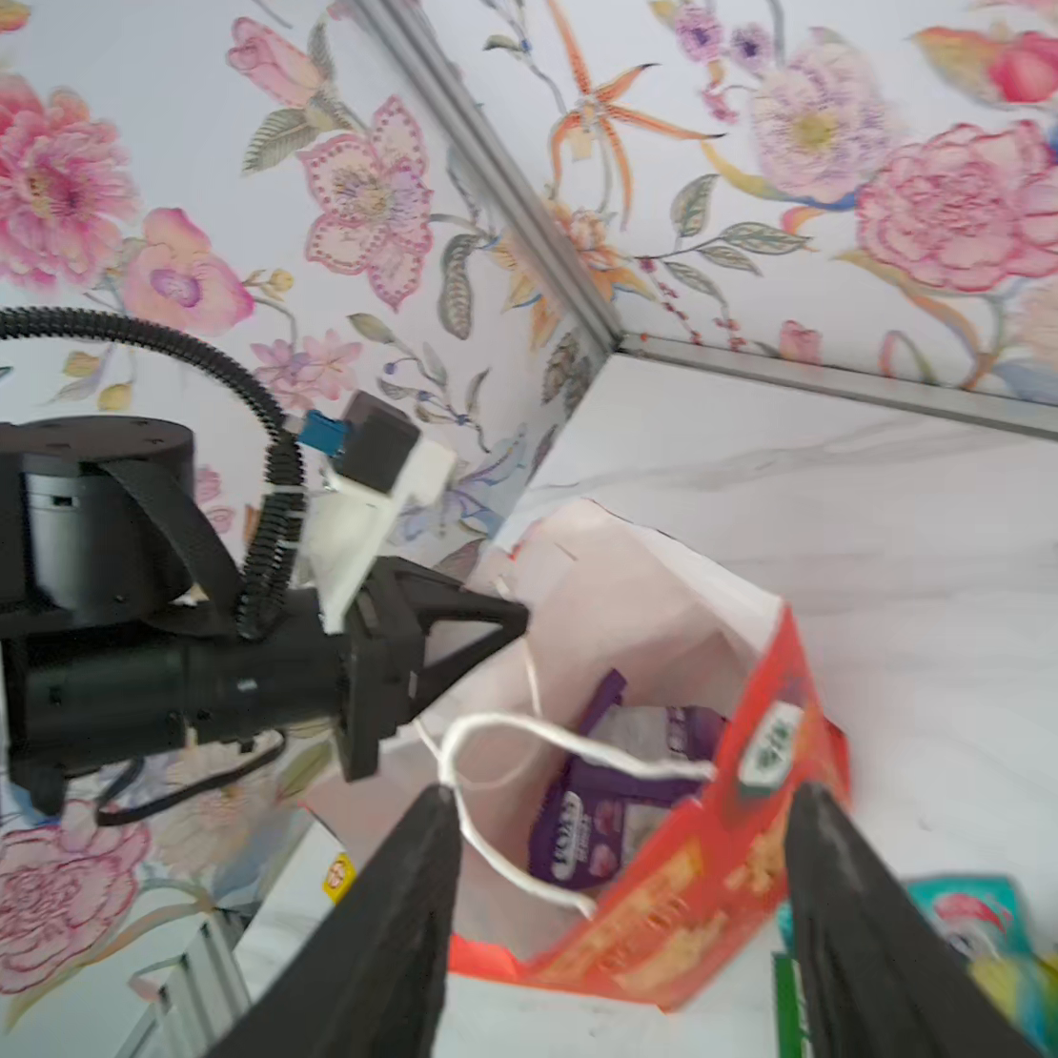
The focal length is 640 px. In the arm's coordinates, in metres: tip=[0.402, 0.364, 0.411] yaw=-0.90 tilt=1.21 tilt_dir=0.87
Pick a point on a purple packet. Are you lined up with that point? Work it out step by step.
Purple packet: at (605, 809)
Going straight down, the gripper lands at: (947, 988)
Gap right in the image ≈ -0.163 m
Gap up in the image ≈ 0.079 m
Image right, in the arm's axes = (cos(yaw), sin(yaw)) = (cos(-0.90), sin(-0.90)) = (0.622, -0.783)
Image up, in the arm's axes = (-sin(yaw), cos(yaw)) = (0.783, 0.622)
Move = gap right * image right + gap up * image up = -0.163 * (0.622, -0.783) + 0.079 * (0.783, 0.622) = (-0.040, 0.177) m
Target = tip + move = (0.402, 0.364) + (-0.040, 0.177) = (0.362, 0.541) m
Length of the move = sqrt((-0.040)^2 + 0.177^2) = 0.181 m
Lined up (within 0.02 m)? 0.181 >= 0.02, so no
